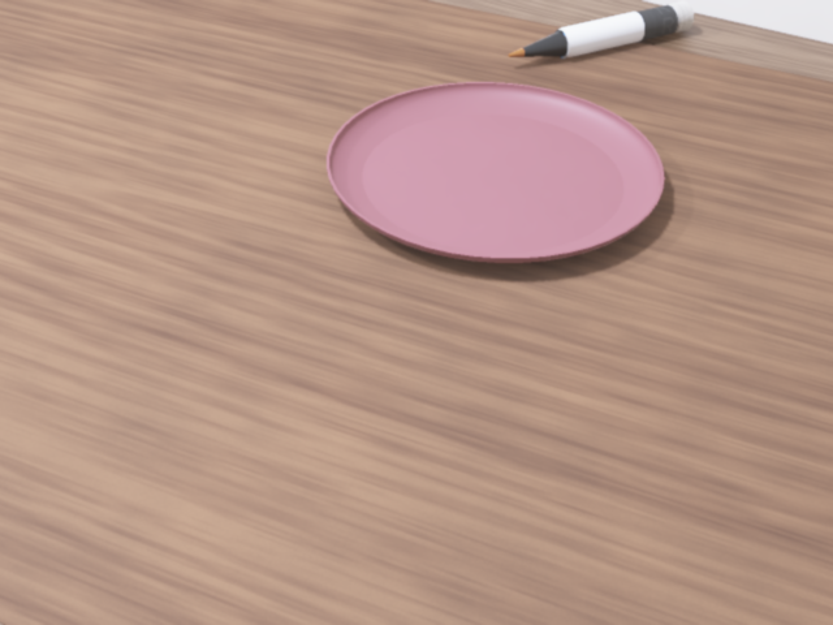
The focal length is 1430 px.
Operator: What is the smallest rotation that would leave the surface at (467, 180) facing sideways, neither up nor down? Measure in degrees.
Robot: 90°
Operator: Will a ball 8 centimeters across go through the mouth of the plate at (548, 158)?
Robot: Yep
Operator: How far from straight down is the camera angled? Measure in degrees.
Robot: 53°
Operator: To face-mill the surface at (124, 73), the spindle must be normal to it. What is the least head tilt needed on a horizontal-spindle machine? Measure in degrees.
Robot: 90°
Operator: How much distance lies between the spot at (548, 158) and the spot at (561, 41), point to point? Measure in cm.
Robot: 10 centimeters
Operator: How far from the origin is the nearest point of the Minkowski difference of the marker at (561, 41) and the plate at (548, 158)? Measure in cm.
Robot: 3 centimeters
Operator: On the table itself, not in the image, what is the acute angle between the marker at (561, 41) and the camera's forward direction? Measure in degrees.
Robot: 61°
